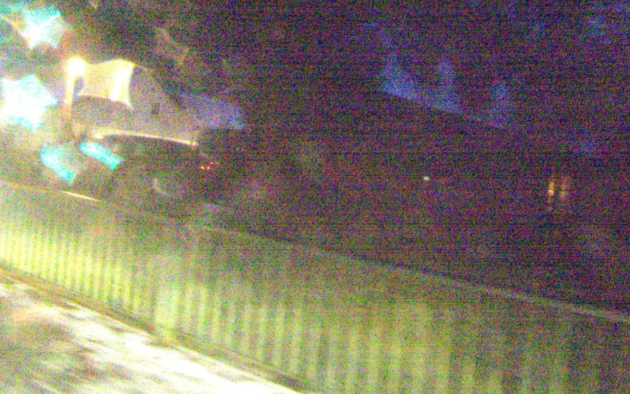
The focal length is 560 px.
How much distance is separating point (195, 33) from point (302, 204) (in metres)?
5.13

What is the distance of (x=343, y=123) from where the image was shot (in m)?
9.24

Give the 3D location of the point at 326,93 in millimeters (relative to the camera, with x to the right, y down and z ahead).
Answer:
(211, -1642, 9283)

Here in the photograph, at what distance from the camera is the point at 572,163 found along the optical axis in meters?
12.9

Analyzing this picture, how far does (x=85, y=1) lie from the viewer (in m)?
6.04

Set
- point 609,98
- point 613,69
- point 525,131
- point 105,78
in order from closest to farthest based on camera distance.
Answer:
point 613,69 → point 609,98 → point 525,131 → point 105,78

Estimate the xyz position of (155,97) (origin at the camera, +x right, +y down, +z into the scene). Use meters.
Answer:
(-12.70, -7.76, 47.88)

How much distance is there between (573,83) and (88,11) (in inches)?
196

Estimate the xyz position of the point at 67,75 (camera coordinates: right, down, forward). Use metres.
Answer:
(-2.48, -1.19, 6.14)

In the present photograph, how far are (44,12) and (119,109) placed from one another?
134ft

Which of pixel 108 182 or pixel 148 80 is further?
pixel 148 80

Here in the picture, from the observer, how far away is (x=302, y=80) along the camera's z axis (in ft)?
30.4

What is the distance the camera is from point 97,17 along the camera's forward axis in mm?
6007

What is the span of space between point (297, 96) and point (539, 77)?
4.49m

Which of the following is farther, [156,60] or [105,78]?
[156,60]

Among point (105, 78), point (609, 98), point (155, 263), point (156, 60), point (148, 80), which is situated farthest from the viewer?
point (148, 80)

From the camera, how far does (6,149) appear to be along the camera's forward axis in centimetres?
858

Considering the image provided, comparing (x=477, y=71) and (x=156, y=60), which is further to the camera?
(x=156, y=60)

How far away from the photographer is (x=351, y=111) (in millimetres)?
8993

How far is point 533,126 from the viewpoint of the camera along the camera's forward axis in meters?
5.90

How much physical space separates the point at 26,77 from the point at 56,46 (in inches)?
49.7

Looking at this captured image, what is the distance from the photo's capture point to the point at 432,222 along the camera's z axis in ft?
25.0

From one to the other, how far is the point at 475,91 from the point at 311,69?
3061mm
